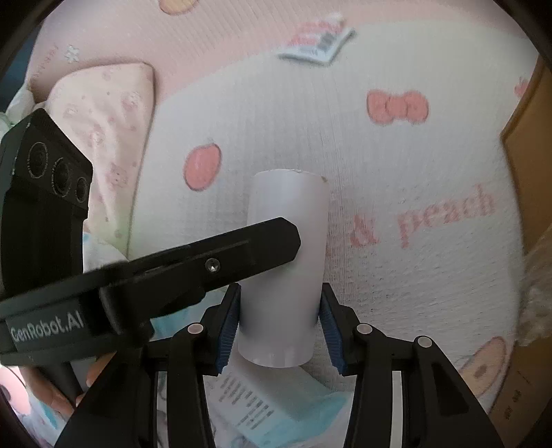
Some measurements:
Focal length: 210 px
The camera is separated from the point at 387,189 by 15.8 cm.
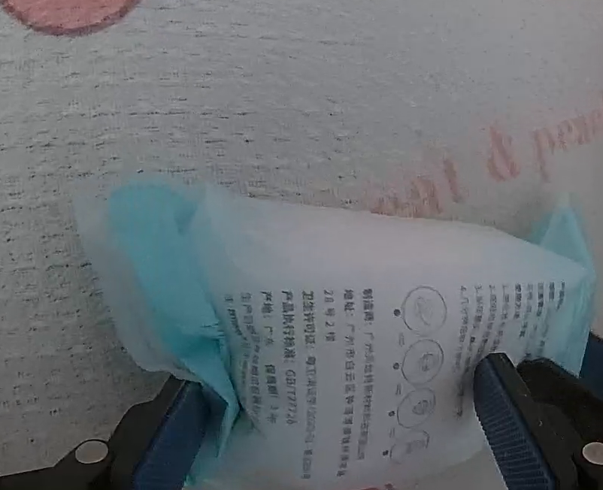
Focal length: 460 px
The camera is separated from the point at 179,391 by 9.6 cm.
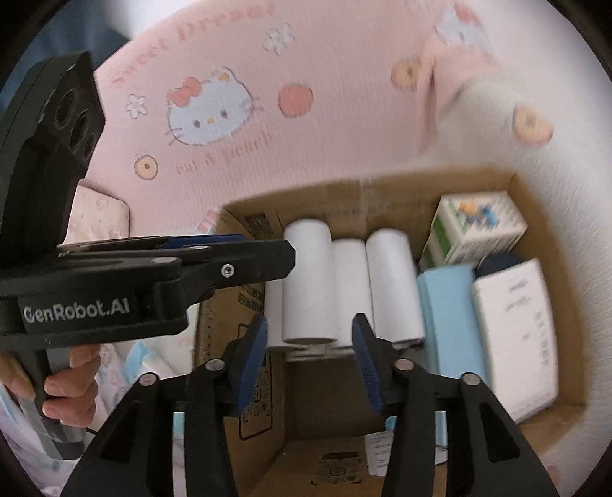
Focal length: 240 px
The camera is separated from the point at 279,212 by 20.7 cm.
